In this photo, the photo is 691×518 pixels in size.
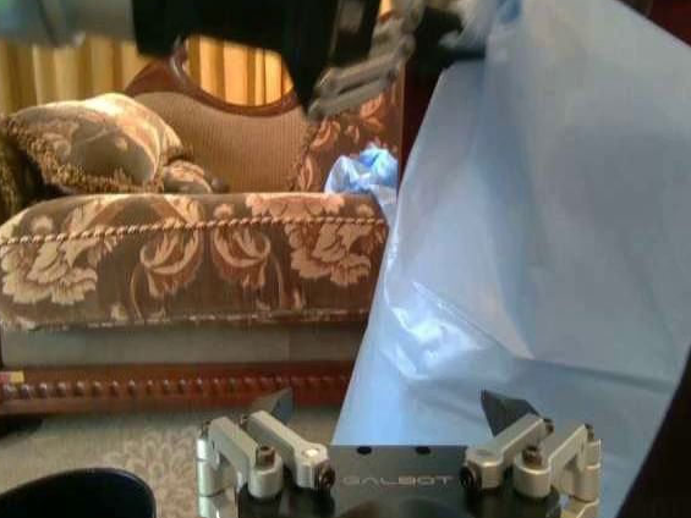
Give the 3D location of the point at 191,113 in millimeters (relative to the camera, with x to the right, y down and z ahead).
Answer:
(-654, -466, 1734)

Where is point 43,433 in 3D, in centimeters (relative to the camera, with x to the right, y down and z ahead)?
(-77.8, 33.8, 105.0)

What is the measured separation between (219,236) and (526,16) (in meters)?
0.784

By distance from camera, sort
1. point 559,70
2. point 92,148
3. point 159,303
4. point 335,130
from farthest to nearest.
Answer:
point 335,130
point 92,148
point 159,303
point 559,70

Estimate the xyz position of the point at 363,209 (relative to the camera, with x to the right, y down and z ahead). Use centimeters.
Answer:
(4.6, -8.9, 96.4)

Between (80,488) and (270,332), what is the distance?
1.709 ft

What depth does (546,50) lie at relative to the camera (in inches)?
8.64

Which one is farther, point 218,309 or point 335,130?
point 335,130

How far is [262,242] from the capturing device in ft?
2.984

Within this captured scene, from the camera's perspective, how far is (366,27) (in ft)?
0.673

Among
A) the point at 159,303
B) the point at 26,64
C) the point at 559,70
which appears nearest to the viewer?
the point at 559,70

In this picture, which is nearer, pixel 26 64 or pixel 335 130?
pixel 335 130

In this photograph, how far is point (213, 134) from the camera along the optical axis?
172.5 cm

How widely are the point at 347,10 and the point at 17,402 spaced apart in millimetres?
1132

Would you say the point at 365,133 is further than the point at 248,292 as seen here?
Yes

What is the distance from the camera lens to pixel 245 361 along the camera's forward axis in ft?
3.313

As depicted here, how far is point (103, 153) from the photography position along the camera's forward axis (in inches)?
40.85

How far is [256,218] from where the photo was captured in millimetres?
920

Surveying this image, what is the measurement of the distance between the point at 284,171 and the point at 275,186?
2.42 inches

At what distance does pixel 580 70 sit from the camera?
214 mm

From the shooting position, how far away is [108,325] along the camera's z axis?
0.896 metres

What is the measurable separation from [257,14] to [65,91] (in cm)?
264.9

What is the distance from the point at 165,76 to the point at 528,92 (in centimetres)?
185.3
